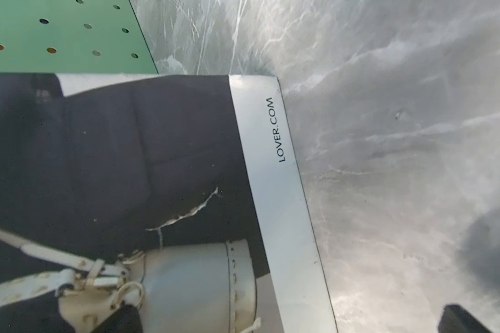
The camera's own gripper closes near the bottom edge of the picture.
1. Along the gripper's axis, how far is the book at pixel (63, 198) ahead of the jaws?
1.2 in.
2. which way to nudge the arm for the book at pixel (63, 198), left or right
Left, as far as I can tell.
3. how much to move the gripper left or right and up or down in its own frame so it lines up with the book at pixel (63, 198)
It's 3.1 in left and 0.9 in up.
